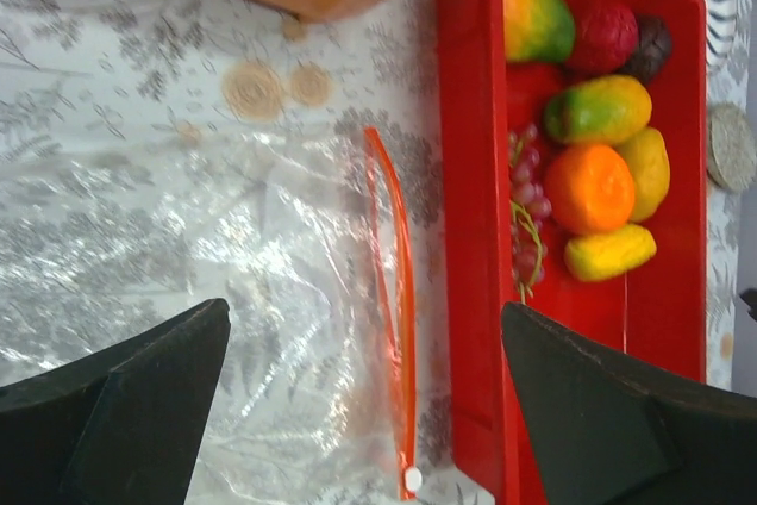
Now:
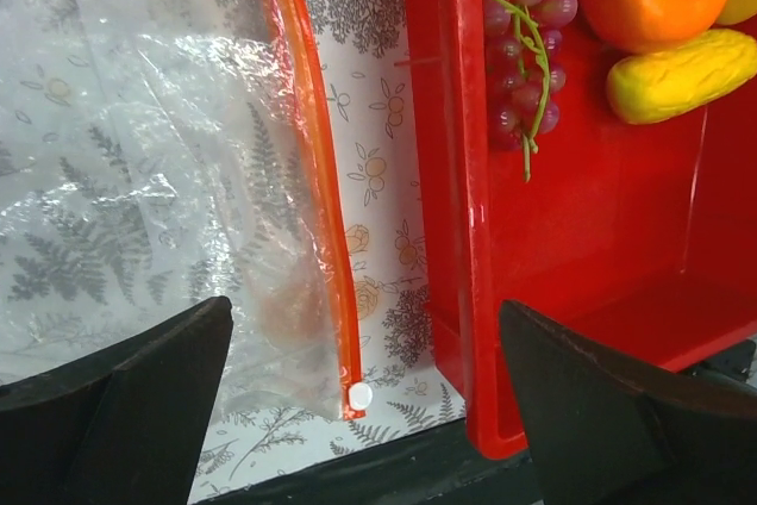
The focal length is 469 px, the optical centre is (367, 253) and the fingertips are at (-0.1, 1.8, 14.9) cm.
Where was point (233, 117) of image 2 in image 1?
[338, 261]
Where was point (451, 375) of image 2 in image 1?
[470, 470]
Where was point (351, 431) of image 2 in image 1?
out of view
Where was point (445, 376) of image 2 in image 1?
[465, 473]
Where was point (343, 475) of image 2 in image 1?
out of view
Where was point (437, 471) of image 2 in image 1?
out of view
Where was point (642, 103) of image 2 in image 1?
[590, 267]
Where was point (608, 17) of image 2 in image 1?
[567, 214]
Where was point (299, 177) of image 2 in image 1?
[374, 304]
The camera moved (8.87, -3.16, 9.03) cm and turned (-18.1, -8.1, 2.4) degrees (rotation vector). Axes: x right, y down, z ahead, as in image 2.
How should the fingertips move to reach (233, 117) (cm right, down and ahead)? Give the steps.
Match in image 1: (338, 261)
Lens distortion: small
Corrected for the turn = (338, 261) rotated by (18.1, 8.1, -2.4) degrees = (402, 108)
Parallax in x = 402 − 233 = 169 px
Pixels from centre = 402 − 367 = 35 px
Depth = (focal length × move right − pixels from centre × move ahead) ÷ parallax = (469 × 8.87 − 35 × 9.03) ÷ 169 = (4160.03 − 316.05) ÷ 169 = 3843.98 ÷ 169 = 22.7 cm
Right of the camera = (x − centre x) × depth ÷ focal length = (233 − 367) × 22.7 ÷ 469 = -6.5 cm
Down from the camera = (y − centre y) × depth ÷ focal length = (117 − 253) × 22.7 ÷ 469 = -6.6 cm
Offset = (right, down, depth) − fingertips = (-6.5, -6.6, 22.7) − (-0.1, 1.8, 14.9) = (-6.4, -8.4, 7.8) cm
Would closing now pinch that exact spot? no
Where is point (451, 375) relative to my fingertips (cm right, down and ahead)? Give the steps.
Match in image 1: (470, 470)
Lens distortion: small
Corrected for the turn = (470, 470) rotated by (18.1, 8.1, -2.4) degrees = (536, 308)
Parallax in x = 536 − 451 = 85 px
Pixels from centre = 536 − 367 = 169 px
Depth = (focal length × move right − pixels from centre × move ahead) ÷ parallax = (469 × 8.87 − 169 × 9.03) ÷ 85 = (4160.03 − 1526.07) ÷ 85 = 2633.96 ÷ 85 = 31.0 cm
Right of the camera = (x − centre x) × depth ÷ focal length = (451 − 367) × 31.0 ÷ 469 = 5.6 cm
Down from the camera = (y − centre y) × depth ÷ focal length = (375 − 253) × 31.0 ÷ 469 = 8.1 cm
Offset = (right, down, depth) − fingertips = (5.6, 8.1, 31.0) − (-0.1, 1.8, 14.9) = (5.7, 6.3, 16.1) cm
Would closing now pinch that exact spot? no
